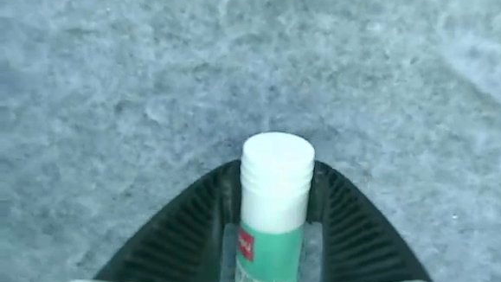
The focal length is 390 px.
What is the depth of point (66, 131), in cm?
12.0
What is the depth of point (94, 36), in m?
0.109
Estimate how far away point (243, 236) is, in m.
0.114
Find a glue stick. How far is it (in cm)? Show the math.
Location: (278, 160)
Edge pixels: (240, 218), (304, 221)
Size in pixels = √((304 − 240)² + (221 − 218)²) = 64 px
Physical size ≈ 1.8 cm
Depth = focal length × physical size ÷ size in pixels = 390 × 1.8 ÷ 64 = 11.0 cm
